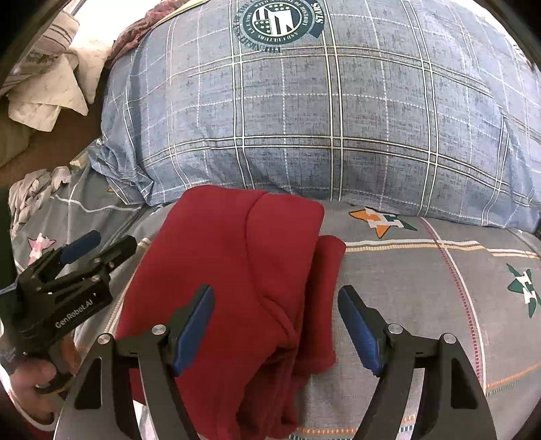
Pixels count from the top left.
the grey patterned bedsheet at (x=423, y=288) distance from viewpoint: 0.19 metres.
the blue plaid pillow at (x=321, y=118) distance from viewpoint: 0.29 metres.
the spot at pixel (x=184, y=267) distance from viewpoint: 0.15 metres.
the spot at pixel (x=238, y=61) distance from viewpoint: 0.29 metres.
the spot at pixel (x=435, y=265) distance from viewpoint: 0.21 metres.
